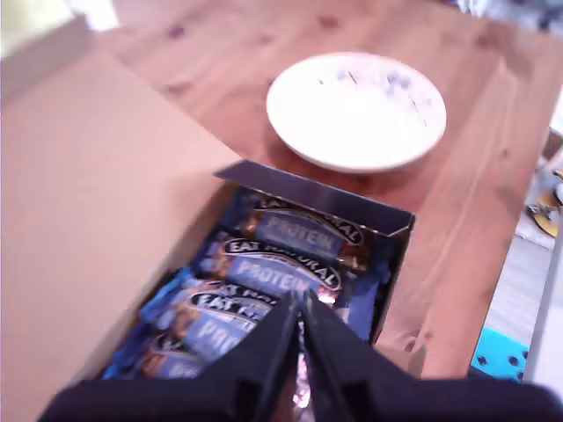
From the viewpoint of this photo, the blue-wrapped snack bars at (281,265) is 29.2cm away.
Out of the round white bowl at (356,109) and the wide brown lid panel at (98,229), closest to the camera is the wide brown lid panel.
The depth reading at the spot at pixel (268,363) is 8.5cm.
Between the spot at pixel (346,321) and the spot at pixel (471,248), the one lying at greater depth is the spot at pixel (471,248).
